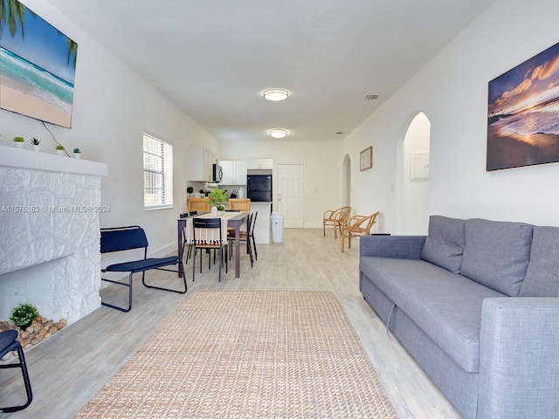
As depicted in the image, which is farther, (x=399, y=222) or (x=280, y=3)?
(x=399, y=222)

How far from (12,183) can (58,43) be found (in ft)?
4.84

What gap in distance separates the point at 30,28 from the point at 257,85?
8.84 ft

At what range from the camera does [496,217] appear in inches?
98.7

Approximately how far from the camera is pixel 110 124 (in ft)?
11.5

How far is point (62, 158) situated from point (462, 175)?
11.9ft

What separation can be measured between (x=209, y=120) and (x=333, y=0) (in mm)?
4590

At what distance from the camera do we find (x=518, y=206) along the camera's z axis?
2.27m

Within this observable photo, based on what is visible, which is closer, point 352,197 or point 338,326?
point 338,326

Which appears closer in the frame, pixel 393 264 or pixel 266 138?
pixel 393 264

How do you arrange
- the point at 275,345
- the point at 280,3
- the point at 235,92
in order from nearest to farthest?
the point at 275,345 → the point at 280,3 → the point at 235,92

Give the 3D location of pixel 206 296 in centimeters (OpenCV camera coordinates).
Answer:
(-77, 91, 307)

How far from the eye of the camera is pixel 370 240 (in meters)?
2.84

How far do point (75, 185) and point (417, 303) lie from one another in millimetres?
2744

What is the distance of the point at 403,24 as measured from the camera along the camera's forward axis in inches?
111

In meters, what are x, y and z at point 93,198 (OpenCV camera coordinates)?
(-1.70, -0.10, 2.68)

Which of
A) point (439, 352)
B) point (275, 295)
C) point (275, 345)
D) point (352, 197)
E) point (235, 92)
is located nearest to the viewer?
point (439, 352)

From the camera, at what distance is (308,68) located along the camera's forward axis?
12.5ft

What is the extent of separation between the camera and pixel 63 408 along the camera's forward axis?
58.9 inches

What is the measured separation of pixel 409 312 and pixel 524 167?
4.74 feet

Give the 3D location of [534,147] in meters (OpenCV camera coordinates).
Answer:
(1.82, -0.44, 2.08)

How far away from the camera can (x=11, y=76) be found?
2111 mm

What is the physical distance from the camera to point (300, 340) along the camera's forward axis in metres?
2.16
